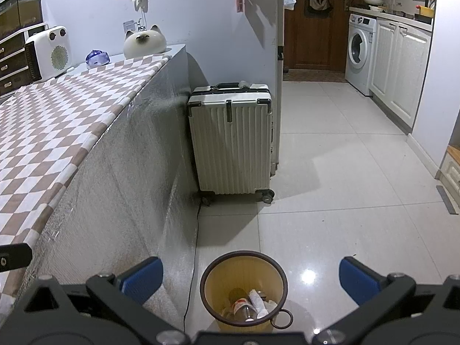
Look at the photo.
- In the camera's frame, what displacement brings the white suitcase at (230, 117) to where the bottle at (242, 310) is? Give left/right, up/down and forward/back. Measure in m.
- Right by 0.061 metres, down by 0.650 metres, back by 0.298 metres.
- Is the white suitcase at (230, 117) narrow enough to grasp if the fingers open to 0.5 metres? Answer yes or no.
- Yes.
